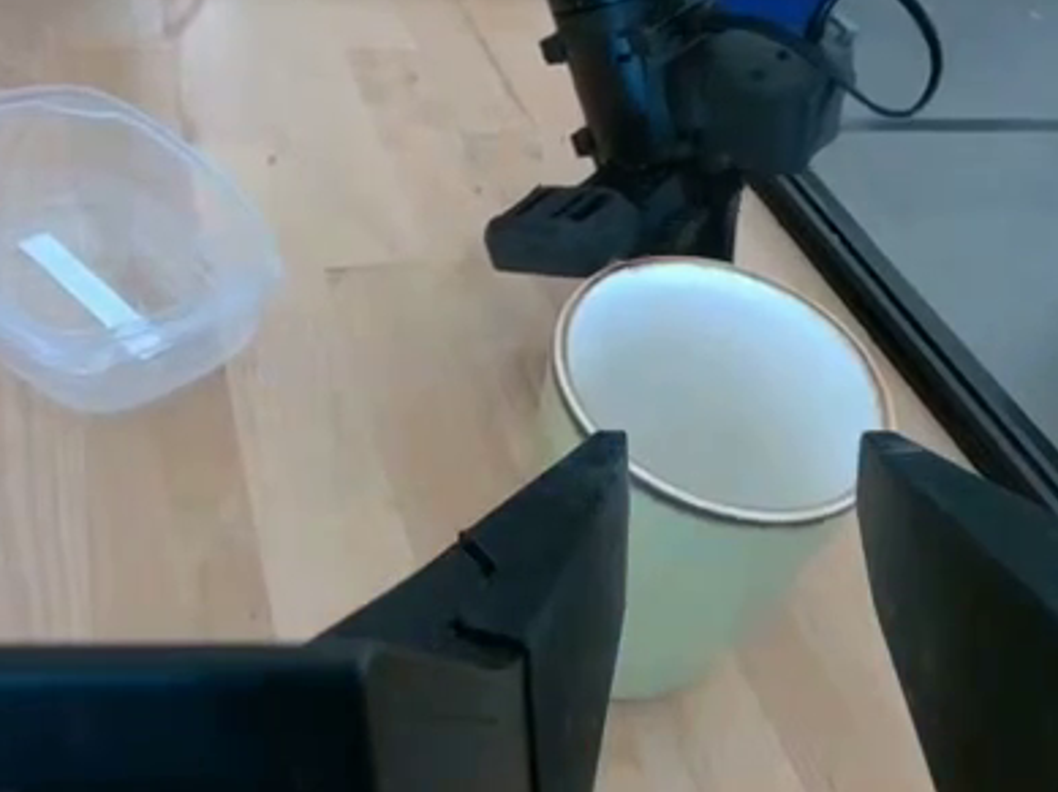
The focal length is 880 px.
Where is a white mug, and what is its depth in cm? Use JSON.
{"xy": [708, 363], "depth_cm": 24.4}
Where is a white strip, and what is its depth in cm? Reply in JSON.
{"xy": [66, 270], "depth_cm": 34.5}
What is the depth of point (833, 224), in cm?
49.0
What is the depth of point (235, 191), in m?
0.405
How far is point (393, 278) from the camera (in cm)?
39.4
